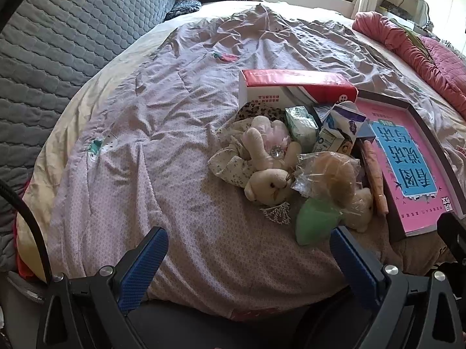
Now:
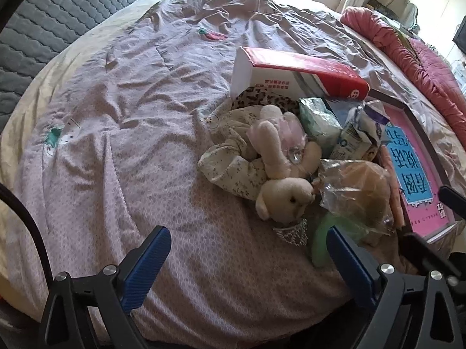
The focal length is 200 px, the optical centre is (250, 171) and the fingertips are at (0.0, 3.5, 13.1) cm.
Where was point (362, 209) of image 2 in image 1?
[327, 191]
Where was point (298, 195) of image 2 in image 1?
[275, 181]
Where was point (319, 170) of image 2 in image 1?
[296, 163]
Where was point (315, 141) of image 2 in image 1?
[296, 141]
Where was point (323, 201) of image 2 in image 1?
[296, 185]
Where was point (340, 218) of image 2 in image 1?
[313, 200]
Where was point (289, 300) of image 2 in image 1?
[274, 272]
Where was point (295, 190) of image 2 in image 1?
[273, 177]
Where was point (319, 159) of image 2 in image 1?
[296, 154]
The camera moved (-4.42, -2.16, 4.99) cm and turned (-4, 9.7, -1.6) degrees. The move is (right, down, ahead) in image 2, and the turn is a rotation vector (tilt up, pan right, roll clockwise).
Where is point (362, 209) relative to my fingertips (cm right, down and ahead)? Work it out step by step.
In image 1: (327, 191)
Lens distortion: too large to triangulate
Estimated depth: about 13.2 cm
Right of the camera: about 8.5 cm
Down from the camera: about 2.9 cm
Offset = (right, down, depth) - fingertips = (8.5, 2.9, 13.2) - (0.0, 3.5, 13.1) = (8.5, -0.6, 0.1) cm
Would closing now pinch that exact spot? no
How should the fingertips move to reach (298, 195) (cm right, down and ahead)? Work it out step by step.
In image 1: (275, 181)
Lens distortion: small
Without the rotation = (275, 181) rotated by (4, -9.7, 1.6) degrees = (241, 167)
Shift in x = 241 - 298 = -57 px
Pixels from centre = 241 - 250 = -9 px
Depth = (focal length * move right - pixels from centre * move ahead) / shift = (200 * (-4.42) - (-9) * 4.99) / (-57) = (-884 - (-44.91)) / (-57) = -839.09 / (-57) = 14.7 cm
Right of the camera = (x - centre x) * depth / focal length = (298 - 250) * 14.7 / 200 = 3.5 cm
Down from the camera = (y - centre y) * depth / focal length = (195 - 171) * 14.7 / 200 = 1.8 cm
Offset = (right, down, depth) - fingertips = (3.5, 1.8, 14.7) - (0.0, 3.5, 13.1) = (3.5, -1.7, 1.6) cm
Would closing now pinch that exact spot? no
